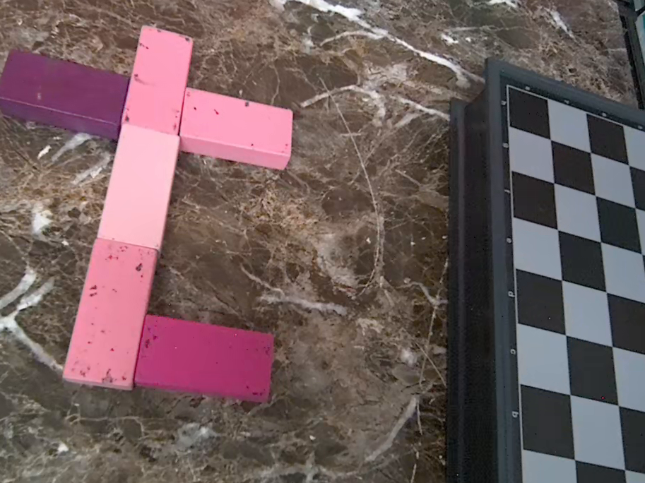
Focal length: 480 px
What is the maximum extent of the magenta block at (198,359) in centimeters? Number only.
6.0
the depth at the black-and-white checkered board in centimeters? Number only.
22.1
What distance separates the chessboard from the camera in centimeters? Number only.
22.6
